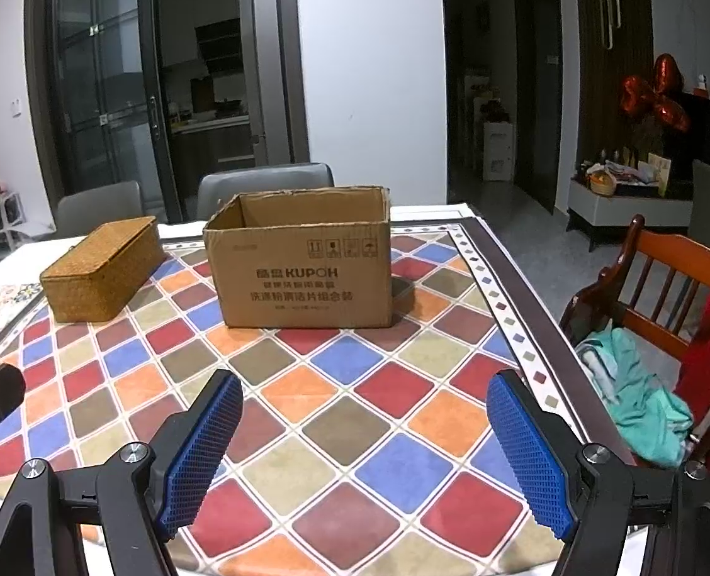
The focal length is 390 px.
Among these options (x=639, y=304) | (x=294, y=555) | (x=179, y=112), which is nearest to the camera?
(x=294, y=555)

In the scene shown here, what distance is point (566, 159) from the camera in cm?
237.7

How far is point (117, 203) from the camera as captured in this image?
1022mm

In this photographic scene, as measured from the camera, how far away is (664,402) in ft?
1.674

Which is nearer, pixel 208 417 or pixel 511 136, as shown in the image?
pixel 208 417

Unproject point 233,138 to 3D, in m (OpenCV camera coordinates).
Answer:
(-1.156, -1.400, 3.360)

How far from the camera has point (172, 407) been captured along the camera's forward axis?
0.397 meters

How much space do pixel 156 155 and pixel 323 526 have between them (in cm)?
187.6

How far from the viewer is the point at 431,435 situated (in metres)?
0.352

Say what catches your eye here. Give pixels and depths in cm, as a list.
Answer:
- wooden chair (673, 310): 134.3 cm

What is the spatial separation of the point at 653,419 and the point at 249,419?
0.626 metres

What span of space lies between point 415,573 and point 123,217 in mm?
1176

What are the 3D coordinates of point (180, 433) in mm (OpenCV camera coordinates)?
(-42, 36, 83)

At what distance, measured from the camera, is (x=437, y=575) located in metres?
0.228

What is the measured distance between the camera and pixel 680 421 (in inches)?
18.71

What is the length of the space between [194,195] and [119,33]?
2300 mm

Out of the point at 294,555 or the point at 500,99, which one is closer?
the point at 294,555

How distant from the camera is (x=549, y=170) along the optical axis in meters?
2.721
